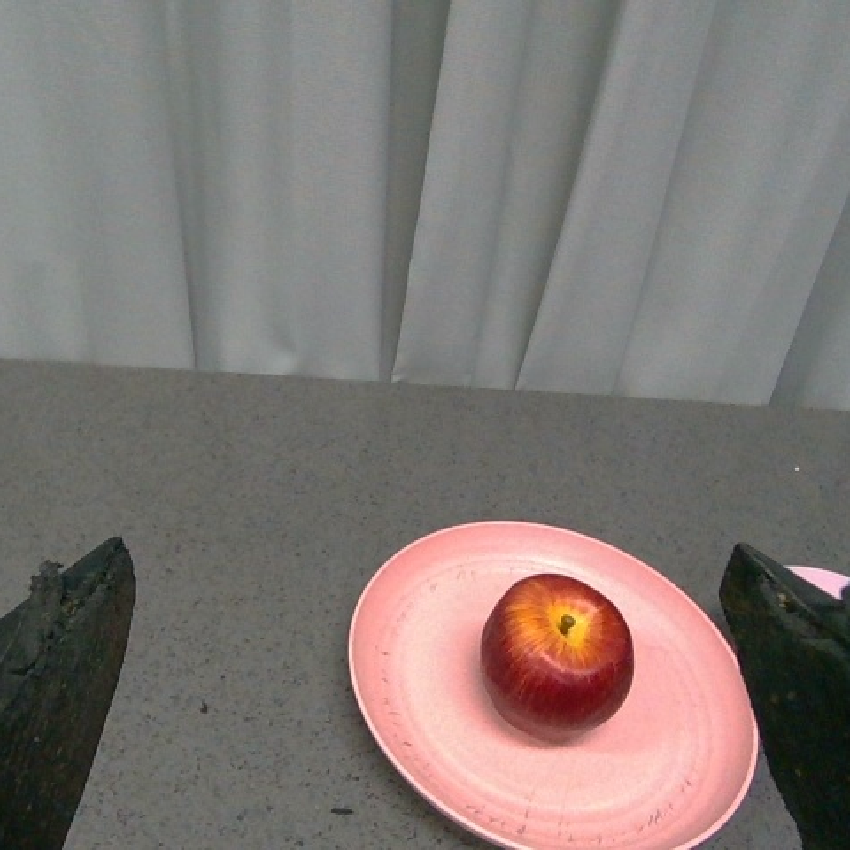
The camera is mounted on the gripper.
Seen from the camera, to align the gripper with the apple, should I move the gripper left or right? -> Right
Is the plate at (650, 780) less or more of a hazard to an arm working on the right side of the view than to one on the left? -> More
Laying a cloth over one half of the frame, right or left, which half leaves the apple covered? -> Right
